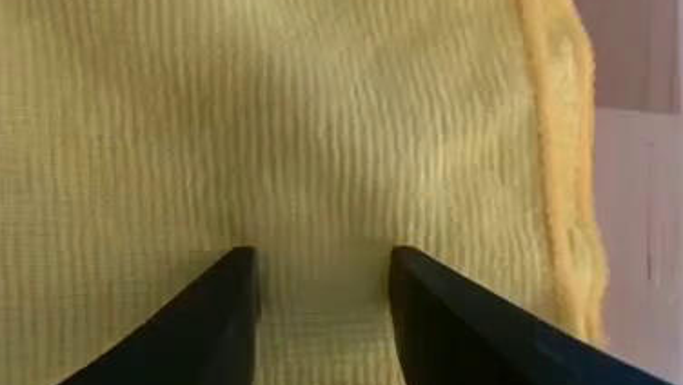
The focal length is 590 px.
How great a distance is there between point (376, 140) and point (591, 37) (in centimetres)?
5.6

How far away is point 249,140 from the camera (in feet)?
0.349

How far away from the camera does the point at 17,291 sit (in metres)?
0.097

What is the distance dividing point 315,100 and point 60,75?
0.152 ft

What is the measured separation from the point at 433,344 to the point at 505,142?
0.166 ft

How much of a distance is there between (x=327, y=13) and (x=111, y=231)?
0.189 ft

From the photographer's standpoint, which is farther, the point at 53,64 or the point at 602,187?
the point at 602,187

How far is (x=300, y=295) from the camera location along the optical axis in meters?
0.109

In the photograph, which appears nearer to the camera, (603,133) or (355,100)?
(355,100)

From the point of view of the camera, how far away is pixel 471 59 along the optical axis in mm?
119

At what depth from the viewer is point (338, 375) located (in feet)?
0.357

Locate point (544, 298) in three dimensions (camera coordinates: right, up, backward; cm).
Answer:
(3.9, -2.0, -12.0)

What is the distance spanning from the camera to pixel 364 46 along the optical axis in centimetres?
11.4

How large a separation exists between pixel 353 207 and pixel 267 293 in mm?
22

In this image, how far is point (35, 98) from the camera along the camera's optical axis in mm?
99

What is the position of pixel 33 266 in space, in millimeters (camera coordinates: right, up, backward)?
(-54, -13, -97)

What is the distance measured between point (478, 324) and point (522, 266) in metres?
0.047

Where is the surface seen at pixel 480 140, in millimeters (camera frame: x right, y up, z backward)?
(26, 10, -118)

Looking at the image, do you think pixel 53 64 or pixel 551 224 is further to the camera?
pixel 551 224

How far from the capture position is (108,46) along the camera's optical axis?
0.102m

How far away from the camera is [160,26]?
102 mm
